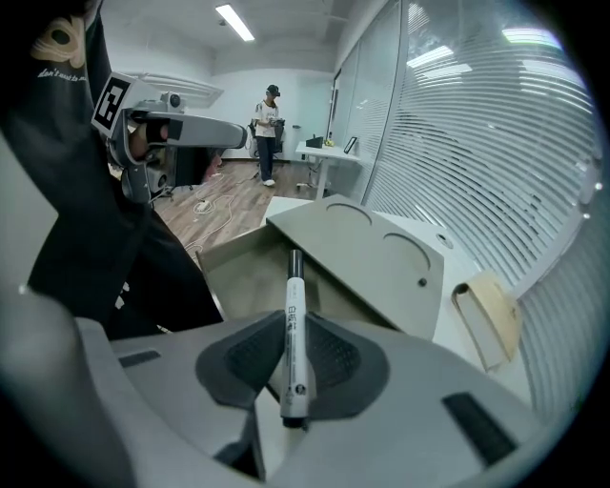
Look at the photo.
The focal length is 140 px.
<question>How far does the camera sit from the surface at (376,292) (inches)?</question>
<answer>Looks like 5.0 inches.</answer>
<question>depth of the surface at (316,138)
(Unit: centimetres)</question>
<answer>Its depth is about 132.4 centimetres.</answer>
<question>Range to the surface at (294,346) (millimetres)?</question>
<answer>97 millimetres or so.</answer>
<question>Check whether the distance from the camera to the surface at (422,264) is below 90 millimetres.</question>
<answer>no</answer>
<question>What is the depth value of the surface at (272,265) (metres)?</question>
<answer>Around 0.195 metres.</answer>
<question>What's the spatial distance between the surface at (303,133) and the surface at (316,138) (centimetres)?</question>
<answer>Looks like 176.6 centimetres.</answer>
